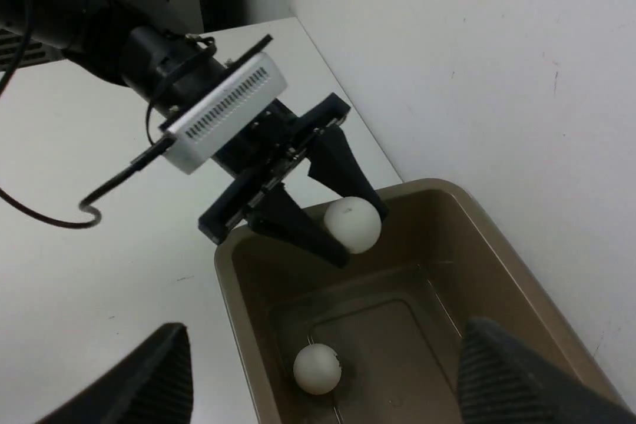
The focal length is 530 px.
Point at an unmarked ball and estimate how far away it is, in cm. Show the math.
Location: (317, 370)
Opposite edges: (317, 344), (317, 394)
Span in the image = 394 - 344 = 50 px
Actual span: about 4.0 cm
Distance = focal length * actual span / span in the image = 530 * 4.0 / 50 = 42.4 cm
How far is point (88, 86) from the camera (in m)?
0.743
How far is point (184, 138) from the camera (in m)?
0.301
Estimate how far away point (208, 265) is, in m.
0.553
